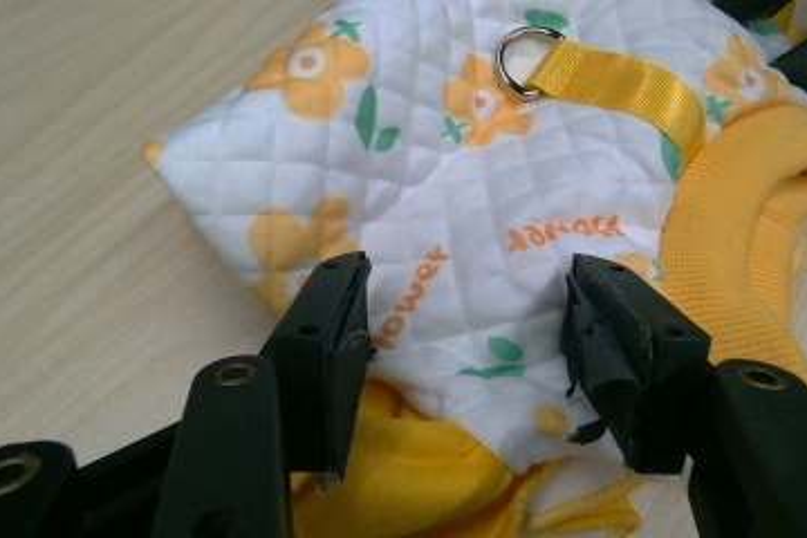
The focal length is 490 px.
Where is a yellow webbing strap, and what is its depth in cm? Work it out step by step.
Pixel: (613, 84)
Edges: (548, 56), (703, 132)
Span in pixels = √((703 - 548)² + (132 - 56)²) = 173 px
True span ≈ 4.3 cm
Depth = focal length × true span / span in pixels = 490 × 4.3 / 173 = 12.2 cm
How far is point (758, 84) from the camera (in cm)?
12.8
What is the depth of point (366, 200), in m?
0.107
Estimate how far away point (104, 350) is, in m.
0.118
